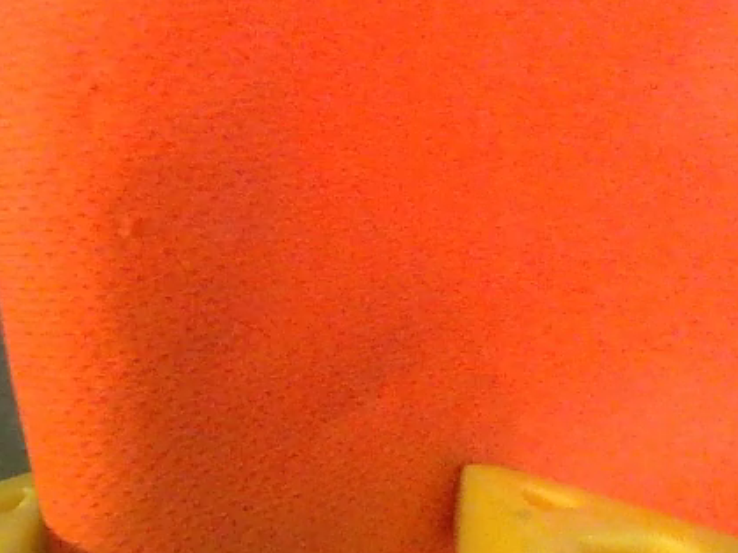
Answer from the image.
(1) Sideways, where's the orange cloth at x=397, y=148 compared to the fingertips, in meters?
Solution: 0.016 to the right
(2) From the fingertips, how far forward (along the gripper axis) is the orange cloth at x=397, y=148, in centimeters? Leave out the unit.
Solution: 1.6
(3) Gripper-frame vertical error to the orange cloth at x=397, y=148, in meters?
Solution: 0.044 up
